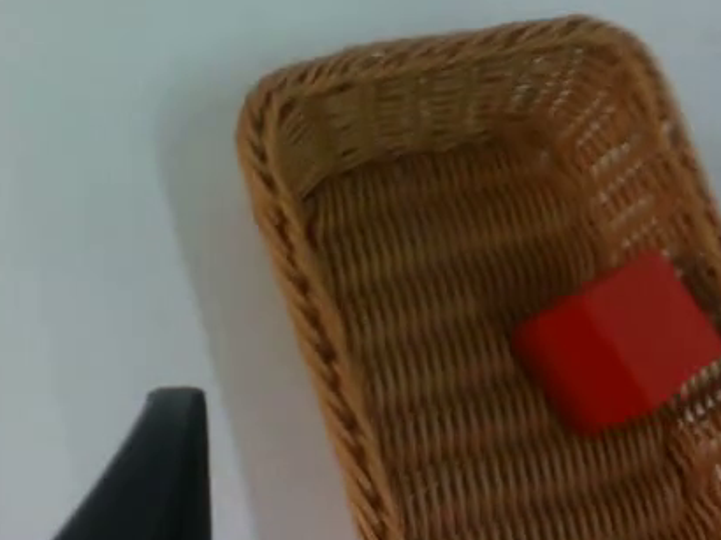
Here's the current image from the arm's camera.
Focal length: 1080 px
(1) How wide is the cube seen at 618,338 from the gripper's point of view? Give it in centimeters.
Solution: ~7.0 cm
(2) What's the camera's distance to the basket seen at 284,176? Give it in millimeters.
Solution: ~454 mm
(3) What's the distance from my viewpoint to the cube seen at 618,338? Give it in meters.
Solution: ~0.423 m
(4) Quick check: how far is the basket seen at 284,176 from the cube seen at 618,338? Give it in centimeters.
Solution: ~14.6 cm
